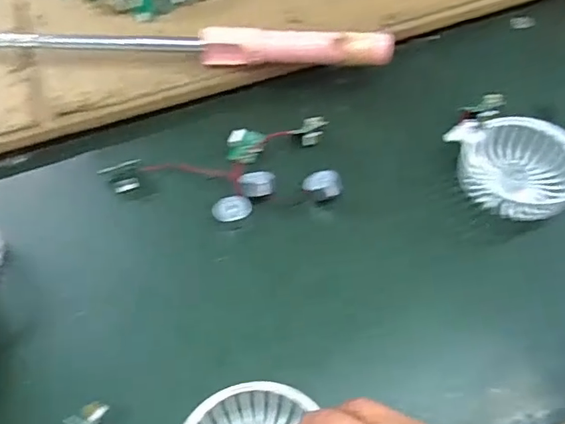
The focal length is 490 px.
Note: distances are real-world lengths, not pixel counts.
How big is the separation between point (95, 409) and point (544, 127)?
1.281 ft

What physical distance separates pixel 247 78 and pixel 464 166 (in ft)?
0.719

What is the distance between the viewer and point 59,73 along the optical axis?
0.480 m

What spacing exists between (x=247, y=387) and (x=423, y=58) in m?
0.379

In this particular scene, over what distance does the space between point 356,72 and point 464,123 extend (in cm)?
12.8

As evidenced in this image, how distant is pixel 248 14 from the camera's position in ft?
1.748

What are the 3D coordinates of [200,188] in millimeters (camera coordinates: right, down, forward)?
(-68, -18, 417)

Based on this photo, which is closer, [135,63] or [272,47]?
[272,47]

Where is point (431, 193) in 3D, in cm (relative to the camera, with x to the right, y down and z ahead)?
(12.6, -1.4, 40.9)

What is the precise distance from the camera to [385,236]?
0.395 meters

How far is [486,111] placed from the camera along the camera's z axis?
1.442 feet

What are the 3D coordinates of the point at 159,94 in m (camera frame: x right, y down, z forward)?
(-0.113, -0.107, 0.466)

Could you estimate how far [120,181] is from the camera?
0.427 m

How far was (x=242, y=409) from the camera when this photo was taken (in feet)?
1.004

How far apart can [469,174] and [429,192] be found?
34 mm

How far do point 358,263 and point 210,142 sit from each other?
0.172 m

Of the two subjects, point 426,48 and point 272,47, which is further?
point 426,48

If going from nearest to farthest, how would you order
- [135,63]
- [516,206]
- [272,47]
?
[516,206] < [272,47] < [135,63]

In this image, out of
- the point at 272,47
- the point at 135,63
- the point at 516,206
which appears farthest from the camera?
the point at 135,63

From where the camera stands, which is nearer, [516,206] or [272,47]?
[516,206]

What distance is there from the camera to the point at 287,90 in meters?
0.488

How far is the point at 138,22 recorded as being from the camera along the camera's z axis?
52.2 centimetres

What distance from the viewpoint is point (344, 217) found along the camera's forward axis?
0.401 metres
